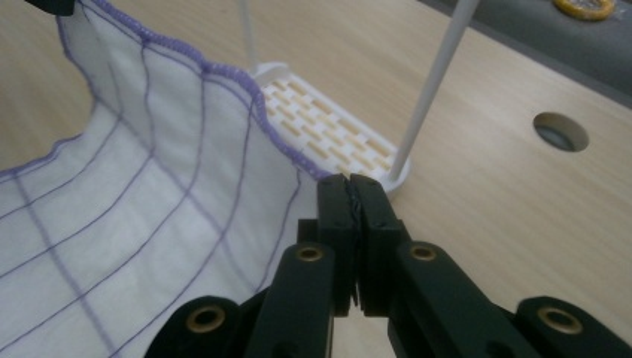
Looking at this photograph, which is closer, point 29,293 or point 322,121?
point 29,293

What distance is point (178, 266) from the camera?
21.4cm

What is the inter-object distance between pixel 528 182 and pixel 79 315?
335mm

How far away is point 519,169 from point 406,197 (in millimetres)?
106

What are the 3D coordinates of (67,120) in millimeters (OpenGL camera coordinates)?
(-216, 51, -281)

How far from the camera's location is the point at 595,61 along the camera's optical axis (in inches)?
55.16

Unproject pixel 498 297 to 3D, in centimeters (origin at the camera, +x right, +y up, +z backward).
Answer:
(12.1, -7.8, -21.2)

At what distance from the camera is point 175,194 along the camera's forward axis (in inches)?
9.40

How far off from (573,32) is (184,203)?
6.478 feet

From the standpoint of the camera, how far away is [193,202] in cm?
23.4

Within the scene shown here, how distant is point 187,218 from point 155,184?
1.57 inches

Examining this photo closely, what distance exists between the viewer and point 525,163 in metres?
0.27

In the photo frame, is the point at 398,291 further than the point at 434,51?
No

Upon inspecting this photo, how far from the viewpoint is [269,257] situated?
20.5 cm

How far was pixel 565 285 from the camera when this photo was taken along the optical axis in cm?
21.8

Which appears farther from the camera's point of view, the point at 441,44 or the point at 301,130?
the point at 301,130

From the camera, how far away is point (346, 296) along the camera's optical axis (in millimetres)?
80
